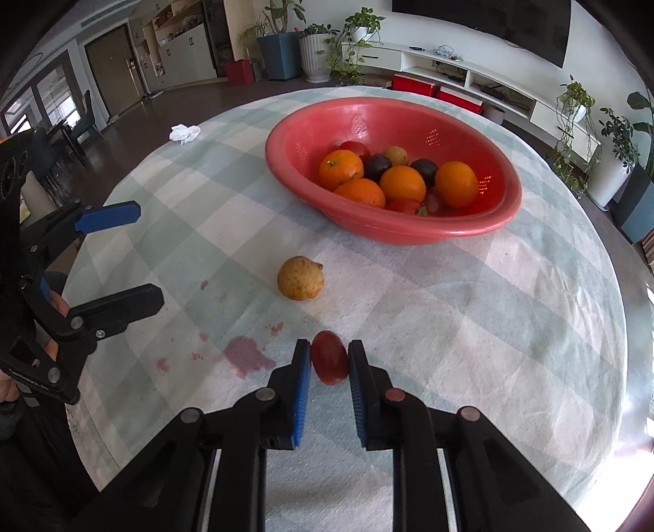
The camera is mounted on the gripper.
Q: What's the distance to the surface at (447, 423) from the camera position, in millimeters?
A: 66 millimeters or so.
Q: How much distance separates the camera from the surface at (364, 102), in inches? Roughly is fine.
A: It's about 8 inches away.
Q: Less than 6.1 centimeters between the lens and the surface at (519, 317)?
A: no
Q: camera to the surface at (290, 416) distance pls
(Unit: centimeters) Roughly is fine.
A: Around 7 centimeters.
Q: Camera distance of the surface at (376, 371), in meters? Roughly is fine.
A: Depth: 0.09 meters.
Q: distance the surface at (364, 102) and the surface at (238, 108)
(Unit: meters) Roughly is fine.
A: Around 0.27 meters, point to point.
